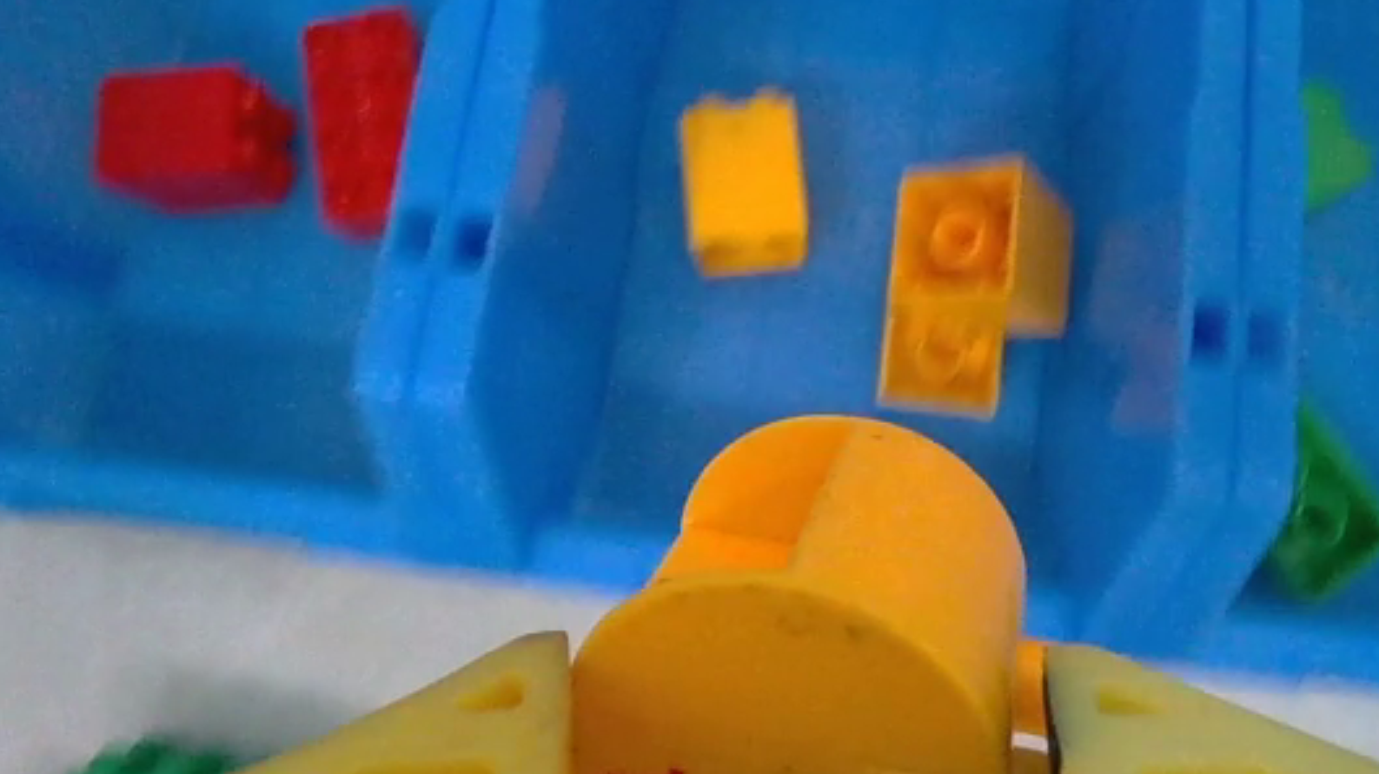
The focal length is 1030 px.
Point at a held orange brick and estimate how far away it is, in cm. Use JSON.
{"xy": [835, 556], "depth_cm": 7.6}
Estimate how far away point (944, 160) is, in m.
0.315
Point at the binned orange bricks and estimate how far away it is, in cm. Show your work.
Pixel: (978, 280)
Opposite edges: (964, 412), (990, 160)
Apparent size = sqrt((990 - 964)^2 + (412 - 160)^2) = 253 px
True size ≈ 6.8 cm
Distance = focal length * true size / apparent size = 1030 * 6.8 / 253 = 27.7 cm
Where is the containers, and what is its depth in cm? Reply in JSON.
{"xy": [483, 241], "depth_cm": 19.7}
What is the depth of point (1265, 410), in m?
0.189
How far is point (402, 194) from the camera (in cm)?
19.8
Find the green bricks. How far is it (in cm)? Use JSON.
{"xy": [1330, 509], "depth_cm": 27.0}
